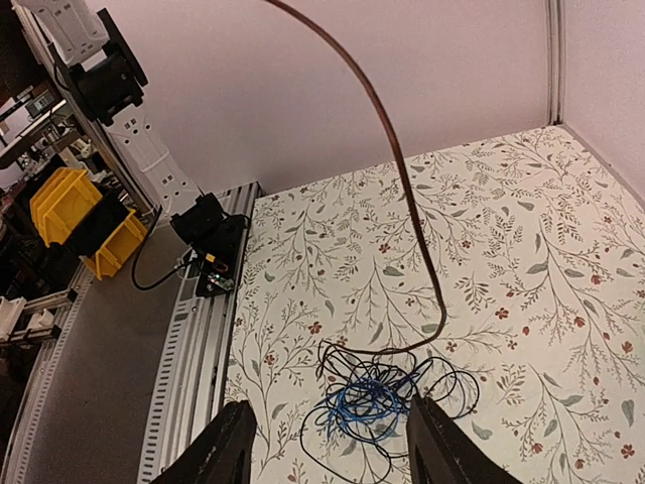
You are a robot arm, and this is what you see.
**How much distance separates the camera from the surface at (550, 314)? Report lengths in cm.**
35.9

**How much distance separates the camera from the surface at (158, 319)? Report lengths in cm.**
56.6

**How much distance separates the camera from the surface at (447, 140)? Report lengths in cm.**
72.3

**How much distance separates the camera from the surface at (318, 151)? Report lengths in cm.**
74.4

